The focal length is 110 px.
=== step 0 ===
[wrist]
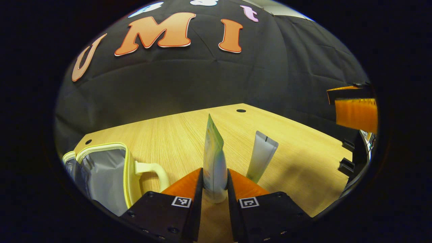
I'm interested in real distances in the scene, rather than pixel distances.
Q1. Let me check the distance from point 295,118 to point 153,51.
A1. Approximately 91.7cm.

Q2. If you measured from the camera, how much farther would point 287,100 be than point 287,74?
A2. Approximately 8.9cm.

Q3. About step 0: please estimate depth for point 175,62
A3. Approximately 20.7cm.

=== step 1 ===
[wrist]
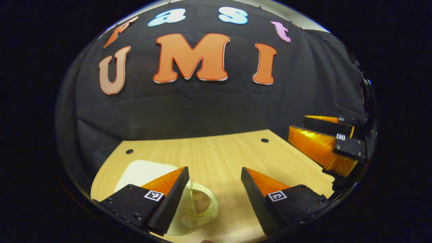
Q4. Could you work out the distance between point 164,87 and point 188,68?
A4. Approximately 12.4cm.

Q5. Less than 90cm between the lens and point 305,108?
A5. Yes.

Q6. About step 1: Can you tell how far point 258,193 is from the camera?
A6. Approximately 7.0cm.

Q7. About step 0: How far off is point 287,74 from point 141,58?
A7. Approximately 74.5cm.

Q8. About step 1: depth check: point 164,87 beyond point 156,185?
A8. Yes.

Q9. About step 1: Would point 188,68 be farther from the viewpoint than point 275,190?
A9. Yes.

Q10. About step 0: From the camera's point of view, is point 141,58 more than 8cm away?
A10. Yes.

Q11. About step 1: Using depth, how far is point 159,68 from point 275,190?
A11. Approximately 48.3cm.

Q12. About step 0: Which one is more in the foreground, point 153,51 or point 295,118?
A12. Point 153,51.

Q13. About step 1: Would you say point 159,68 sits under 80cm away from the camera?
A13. Yes.

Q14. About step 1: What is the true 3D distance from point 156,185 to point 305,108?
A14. Approximately 89.4cm.

